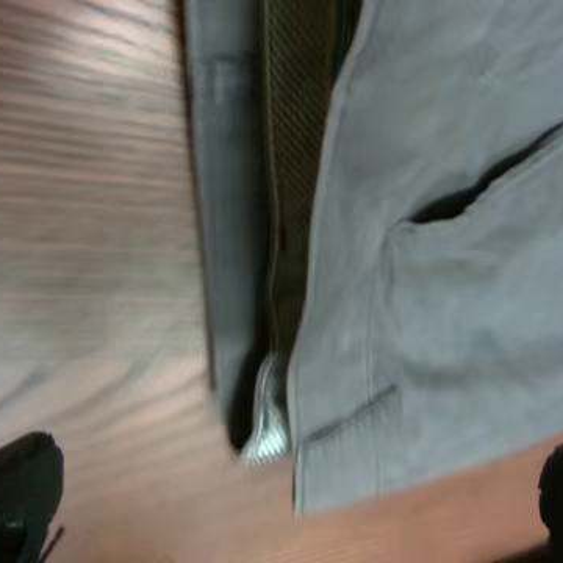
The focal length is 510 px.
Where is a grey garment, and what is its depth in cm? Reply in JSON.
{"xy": [225, 143], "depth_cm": 15.1}
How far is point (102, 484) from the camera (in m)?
0.193
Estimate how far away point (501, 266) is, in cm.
22.1
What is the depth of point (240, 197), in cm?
16.2
